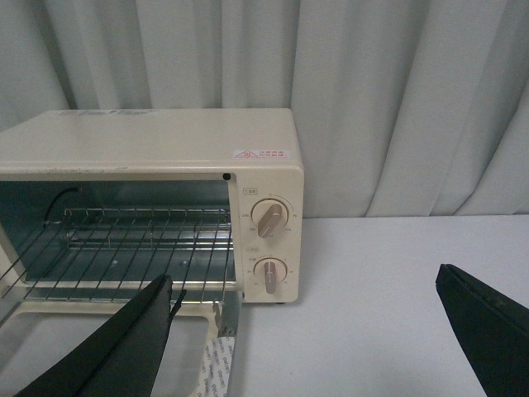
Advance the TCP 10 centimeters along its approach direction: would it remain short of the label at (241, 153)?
Yes.

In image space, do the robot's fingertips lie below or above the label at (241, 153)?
Below.

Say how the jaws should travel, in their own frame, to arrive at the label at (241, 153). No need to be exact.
Left by 0.03 meters / down by 0.05 meters / forward by 0.23 meters.

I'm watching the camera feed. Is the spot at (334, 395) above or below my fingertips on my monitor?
Below.

